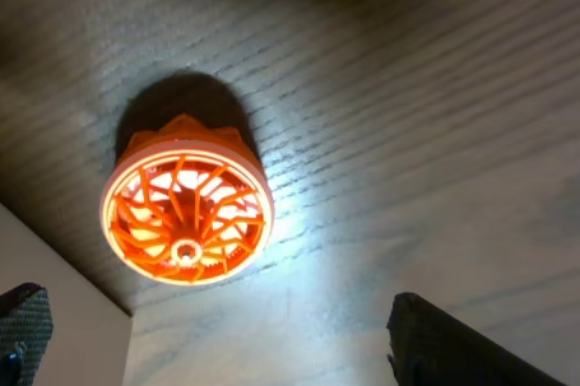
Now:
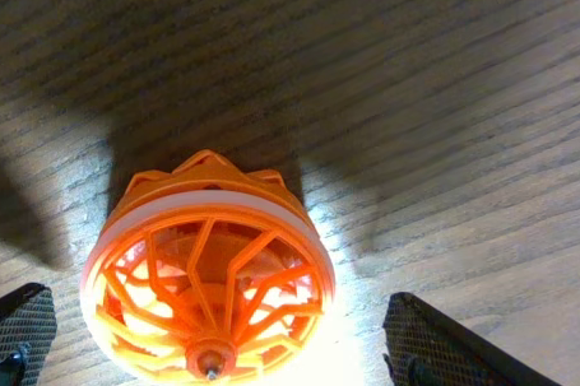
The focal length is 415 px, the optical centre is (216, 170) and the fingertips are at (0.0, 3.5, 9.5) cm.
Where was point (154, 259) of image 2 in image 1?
[147, 188]
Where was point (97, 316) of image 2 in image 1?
[111, 228]
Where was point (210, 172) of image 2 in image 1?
[184, 129]
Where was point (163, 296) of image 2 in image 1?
[155, 212]
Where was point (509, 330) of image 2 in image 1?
[425, 247]
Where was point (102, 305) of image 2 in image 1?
[115, 221]
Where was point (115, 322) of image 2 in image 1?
[123, 232]
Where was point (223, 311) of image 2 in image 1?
[193, 220]
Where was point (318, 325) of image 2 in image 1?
[264, 232]
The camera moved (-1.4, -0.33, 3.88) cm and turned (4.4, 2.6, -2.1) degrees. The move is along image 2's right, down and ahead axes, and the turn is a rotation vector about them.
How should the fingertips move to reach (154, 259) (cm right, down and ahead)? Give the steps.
Match in image 1: (147, 188)
Lens distortion: small
With the camera's turn undone = (147, 188) rotated by (-4.4, -2.6, 2.1) degrees = (126, 217)
Shift in y = 217 − 259 = -42 px
Pixels from centre = 217 − 170 = 47 px
Depth = (focal length × move down − pixels from centre × move ahead) / shift = (415 × (-0.33) − 47 × 3.88) / (-42) = (-136.95 − 182.36) / (-42) = -319.31 / (-42) = 7.6 cm
Right of the camera = (x − centre x) × depth / focal length = (154 − 216) × 7.6 / 415 = -1.1 cm
Down from the camera = (y − centre y) × depth / focal length = (259 − 170) × 7.6 / 415 = 1.6 cm
From the fingertips = (right, down, depth) − fingertips = (-1.1, 1.6, 7.6) − (0.0, 3.5, 9.5) = (-1.1, -1.9, -1.9) cm
Would the fingertips close on that exact spot? no
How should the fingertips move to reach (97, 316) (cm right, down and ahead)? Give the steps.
Match in image 1: (111, 228)
Lens distortion: small
With the camera's turn undone = (111, 228) rotated by (-4.4, -2.6, 2.1) degrees = (86, 258)
Shift in y = 258 − 316 = -58 px
Pixels from centre = 258 − 170 = 88 px
Depth = (focal length × move down − pixels from centre × move ahead) / shift = (415 × (-0.33) − 88 × 3.88) / (-58) = (-136.95 − 341.44) / (-58) = -478.39 / (-58) = 8.2 cm
Right of the camera = (x − centre x) × depth / focal length = (97 − 216) × 8.2 / 415 = -2.4 cm
Down from the camera = (y − centre y) × depth / focal length = (316 − 170) × 8.2 / 415 = 2.9 cm
From the fingertips = (right, down, depth) − fingertips = (-2.4, 2.9, 8.2) − (0.0, 3.5, 9.5) = (-2.4, -0.6, -1.3) cm
Would the fingertips close on that exact spot? maybe
